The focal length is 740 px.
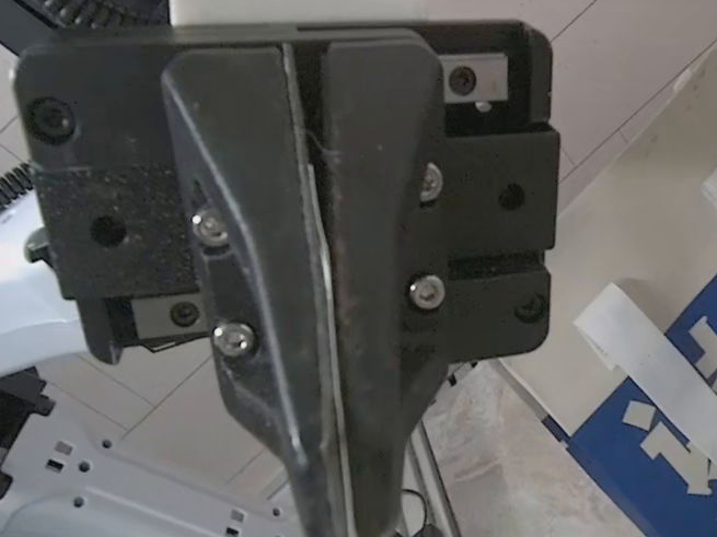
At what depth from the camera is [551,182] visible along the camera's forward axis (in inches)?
6.51

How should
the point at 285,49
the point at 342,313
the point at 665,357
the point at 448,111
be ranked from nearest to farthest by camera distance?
1. the point at 342,313
2. the point at 285,49
3. the point at 448,111
4. the point at 665,357

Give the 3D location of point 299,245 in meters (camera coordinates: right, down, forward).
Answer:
(-0.008, -0.003, 0.121)

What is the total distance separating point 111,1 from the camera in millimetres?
219

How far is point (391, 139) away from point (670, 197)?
24.6 centimetres

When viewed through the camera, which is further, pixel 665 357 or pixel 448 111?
pixel 665 357

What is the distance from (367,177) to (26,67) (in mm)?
68

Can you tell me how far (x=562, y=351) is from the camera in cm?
33.9

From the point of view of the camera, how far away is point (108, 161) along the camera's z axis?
0.161m

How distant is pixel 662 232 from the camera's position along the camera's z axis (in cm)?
33.3

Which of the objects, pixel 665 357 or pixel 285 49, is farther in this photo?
pixel 665 357

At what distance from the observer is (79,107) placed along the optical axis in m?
0.155

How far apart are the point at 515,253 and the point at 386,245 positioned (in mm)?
61

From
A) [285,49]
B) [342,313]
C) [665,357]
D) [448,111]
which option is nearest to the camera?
[342,313]

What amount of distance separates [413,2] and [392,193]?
49mm

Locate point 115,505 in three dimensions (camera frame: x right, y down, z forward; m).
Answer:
(-0.131, 0.126, 0.472)

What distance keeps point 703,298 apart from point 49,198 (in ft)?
0.947

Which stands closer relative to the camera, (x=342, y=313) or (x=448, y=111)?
(x=342, y=313)

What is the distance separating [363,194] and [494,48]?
0.056m

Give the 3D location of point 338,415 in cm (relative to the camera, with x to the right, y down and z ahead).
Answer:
(-0.2, 2.0, 11.1)

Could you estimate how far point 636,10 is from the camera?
0.687 meters

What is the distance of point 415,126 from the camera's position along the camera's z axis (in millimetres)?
133

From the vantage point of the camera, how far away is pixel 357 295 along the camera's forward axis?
0.118 metres
